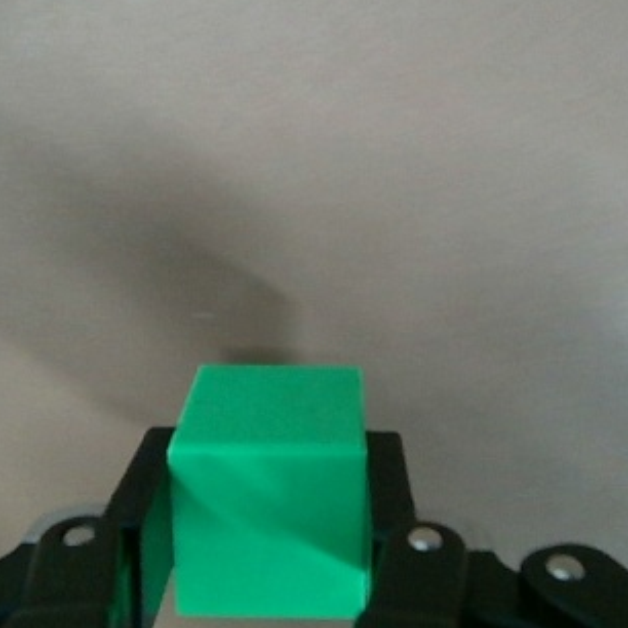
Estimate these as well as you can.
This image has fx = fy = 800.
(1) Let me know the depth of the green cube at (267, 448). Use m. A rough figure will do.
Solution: About 0.13 meters from the camera.
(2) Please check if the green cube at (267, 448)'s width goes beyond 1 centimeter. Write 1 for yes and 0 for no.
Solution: 1
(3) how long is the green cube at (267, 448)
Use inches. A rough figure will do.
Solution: That's around 2 inches.
